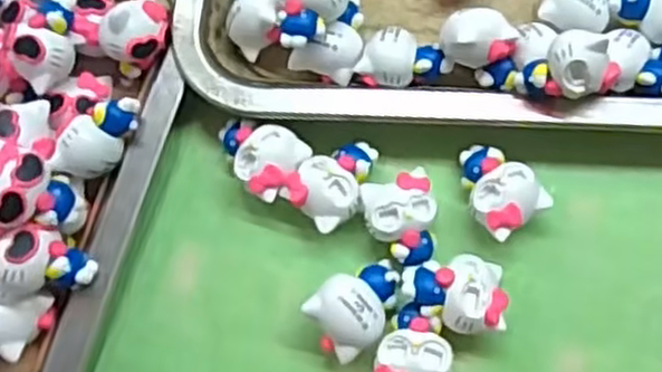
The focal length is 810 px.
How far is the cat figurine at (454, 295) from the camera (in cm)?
27.5
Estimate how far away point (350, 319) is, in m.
0.264
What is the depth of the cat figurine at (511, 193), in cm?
28.8
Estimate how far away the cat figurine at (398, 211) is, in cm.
28.5
